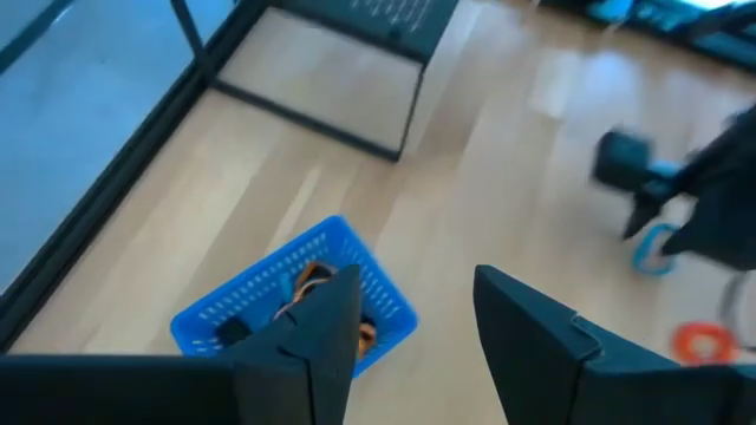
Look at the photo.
Q1. Quick one: depth of the blue tray located at (255, 300) in m? No need to be exact.
A1. approx. 0.34 metres

Q2. The gripper must shift which way to line up with the blue tray located at (255, 300), left or right?
A2. left

